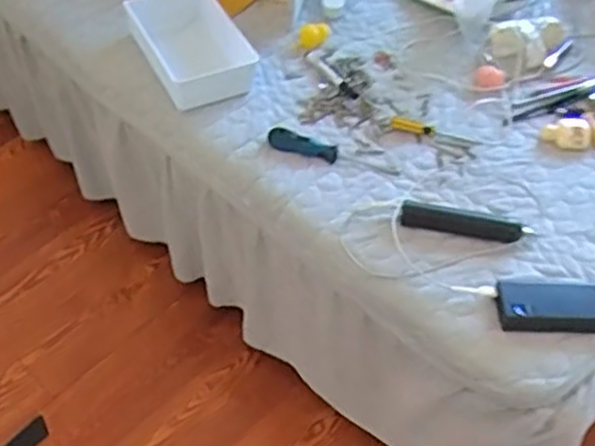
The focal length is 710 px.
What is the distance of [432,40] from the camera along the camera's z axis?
1.232m

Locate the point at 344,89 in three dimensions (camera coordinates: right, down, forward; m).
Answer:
(0.077, -0.217, 1.150)

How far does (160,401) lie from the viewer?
1263 mm

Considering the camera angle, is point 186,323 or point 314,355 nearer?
point 314,355

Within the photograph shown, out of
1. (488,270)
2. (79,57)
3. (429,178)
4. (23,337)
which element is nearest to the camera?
(488,270)

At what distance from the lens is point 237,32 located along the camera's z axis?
1.267 metres

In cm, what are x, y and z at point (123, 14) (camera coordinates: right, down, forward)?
(-28.7, -34.5, 116.9)

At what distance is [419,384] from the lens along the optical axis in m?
0.939

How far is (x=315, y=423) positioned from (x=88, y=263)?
1.827 feet

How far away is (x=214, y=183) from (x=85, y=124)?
36.3 cm

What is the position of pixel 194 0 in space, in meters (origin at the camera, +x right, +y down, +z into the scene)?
(-0.176, -0.380, 1.206)

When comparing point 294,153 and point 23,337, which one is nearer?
point 294,153

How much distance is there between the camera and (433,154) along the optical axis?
3.491 feet

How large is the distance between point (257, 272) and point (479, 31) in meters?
0.565

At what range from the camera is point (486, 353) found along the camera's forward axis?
85.6 centimetres

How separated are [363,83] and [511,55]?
0.853 ft

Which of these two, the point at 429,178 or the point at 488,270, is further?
the point at 429,178

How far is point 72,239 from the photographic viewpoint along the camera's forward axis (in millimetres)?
1441

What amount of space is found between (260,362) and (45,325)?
41.3 centimetres

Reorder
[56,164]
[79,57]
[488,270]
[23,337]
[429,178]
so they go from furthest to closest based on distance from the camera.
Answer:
[56,164] > [23,337] > [79,57] > [429,178] > [488,270]

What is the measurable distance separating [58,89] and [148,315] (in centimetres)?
44.9

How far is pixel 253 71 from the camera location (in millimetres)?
1125

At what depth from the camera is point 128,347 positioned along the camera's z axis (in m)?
1.321
